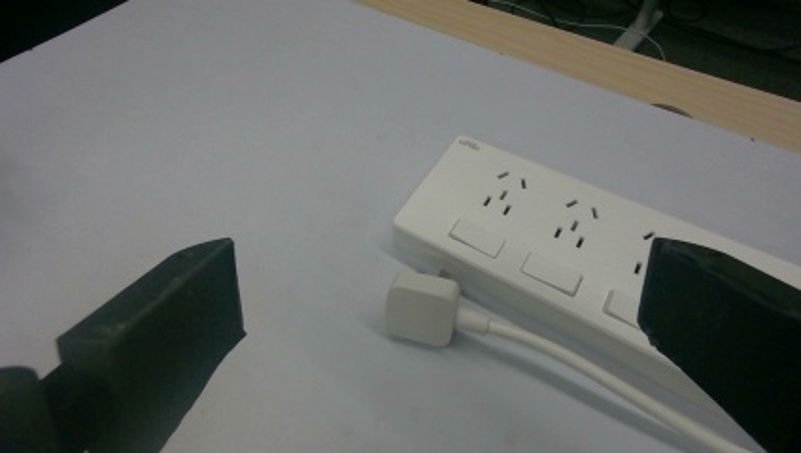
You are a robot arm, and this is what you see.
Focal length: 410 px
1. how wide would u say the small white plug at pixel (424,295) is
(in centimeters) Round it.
4 cm.
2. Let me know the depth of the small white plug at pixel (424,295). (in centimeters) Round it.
20 cm.
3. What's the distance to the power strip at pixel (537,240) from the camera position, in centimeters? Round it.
23 cm.
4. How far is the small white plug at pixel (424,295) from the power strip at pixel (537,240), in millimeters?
75 mm.
